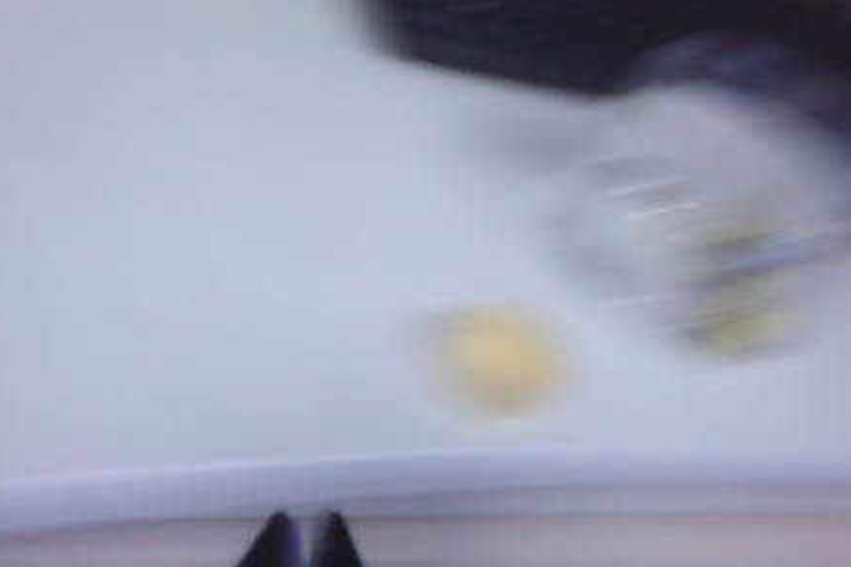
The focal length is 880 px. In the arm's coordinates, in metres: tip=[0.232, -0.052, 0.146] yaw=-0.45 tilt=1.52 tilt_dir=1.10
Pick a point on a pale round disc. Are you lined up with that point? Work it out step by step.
Pale round disc: pixel (498, 358)
Going straight down, the gripper lands: below the picture
Error right in the picture ≈ 0.073 m
Error up in the picture ≈ 0.137 m
Picture right, in the arm's axes = (cos(yaw), sin(yaw)) = (cos(-0.45), sin(-0.45)) = (0.900, -0.435)
Picture up, in the arm's axes = (-sin(yaw), cos(yaw)) = (0.435, 0.900)
Move = error right × picture right + error up × picture up = 0.073 × (0.900, -0.435) + 0.137 × (0.435, 0.900) = (0.125, 0.092) m
Target = tip + move = (0.232, -0.052) + (0.125, 0.092) = (0.357, 0.040) m
Length of the move = √(0.125² + 0.092²) = 0.155 m
Lined up (within 0.02 m)? 0.155 ≥ 0.02, so no
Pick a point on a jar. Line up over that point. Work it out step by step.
Jar: pixel (691, 227)
Going straight down, the gripper lands: below the picture
Error right in the picture ≈ 0.162 m
Error up in the picture ≈ 0.236 m
Picture right, in the arm's axes = (cos(yaw), sin(yaw)) = (cos(-0.45), sin(-0.45)) = (0.900, -0.435)
Picture up, in the arm's axes = (-sin(yaw), cos(yaw)) = (0.435, 0.900)
Move = error right × picture right + error up × picture up = 0.162 × (0.900, -0.435) + 0.236 × (0.435, 0.900) = (0.248, 0.142) m
Target = tip + move = (0.232, -0.052) + (0.248, 0.142) = (0.480, 0.090) m
Length of the move = √(0.248² + 0.142²) = 0.286 m
Lined up before moving (within 0.02 m)? 0.286 ≥ 0.02, so no
